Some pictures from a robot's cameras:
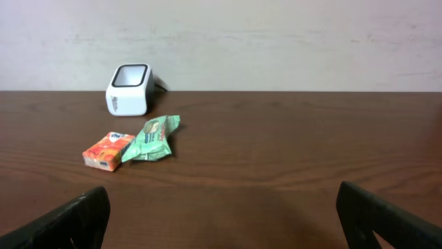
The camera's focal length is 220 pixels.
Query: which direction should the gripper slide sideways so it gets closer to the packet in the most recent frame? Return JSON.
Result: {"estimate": "left"}
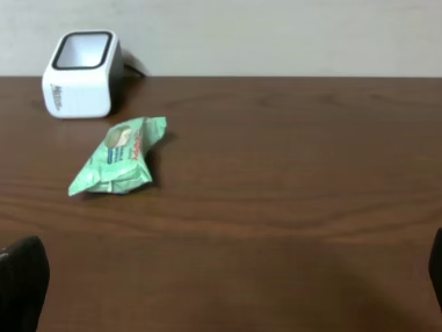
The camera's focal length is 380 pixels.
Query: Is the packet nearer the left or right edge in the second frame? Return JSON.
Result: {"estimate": "left"}
